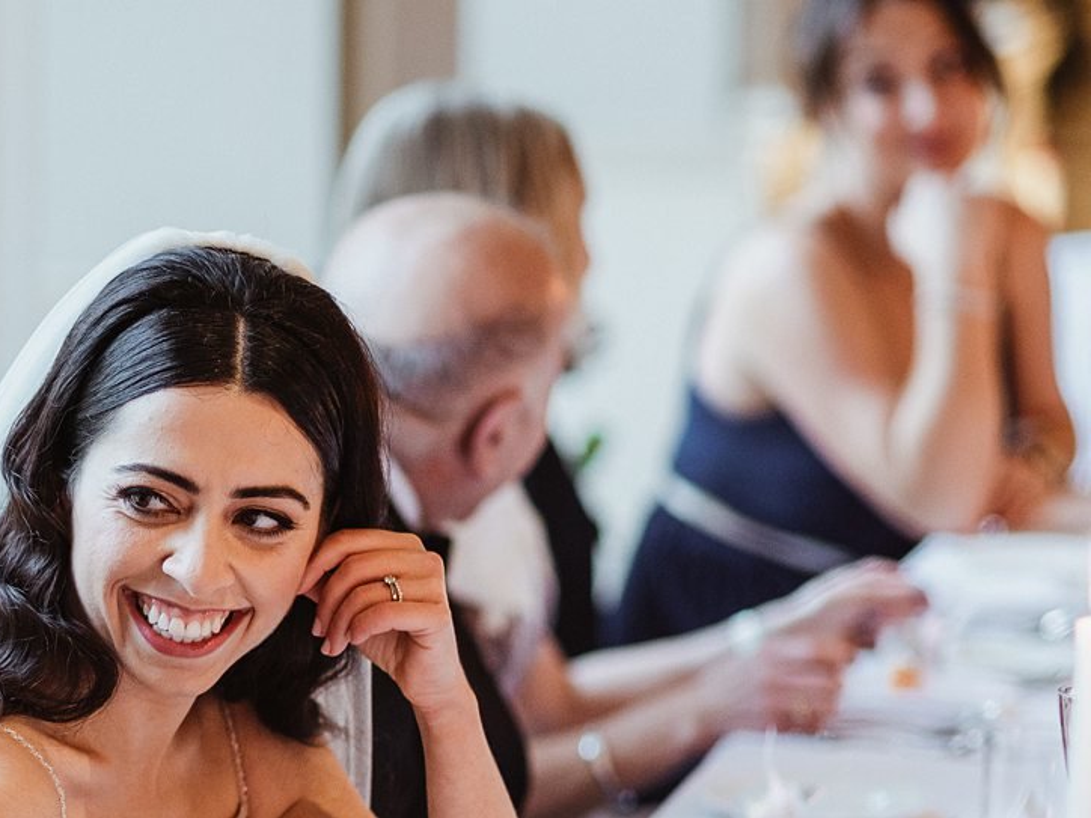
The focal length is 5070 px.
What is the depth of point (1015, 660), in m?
4.007
